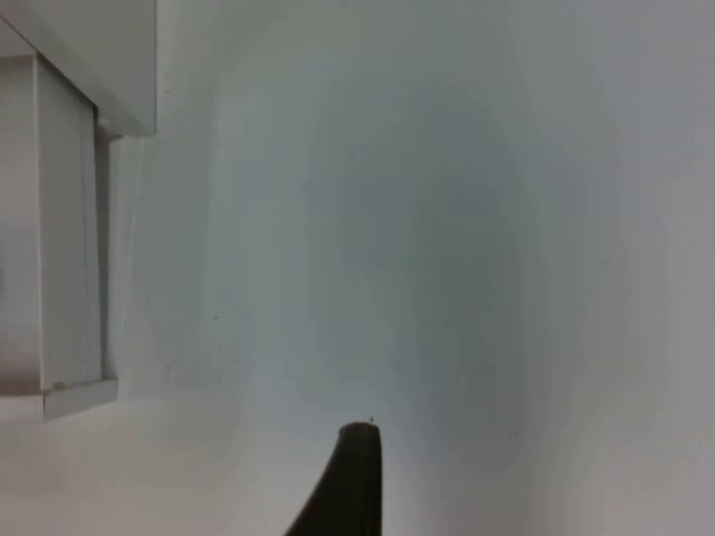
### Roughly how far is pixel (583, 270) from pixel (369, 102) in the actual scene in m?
0.151 m

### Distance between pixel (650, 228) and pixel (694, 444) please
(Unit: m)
0.112 m

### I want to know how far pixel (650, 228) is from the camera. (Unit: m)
0.361 m

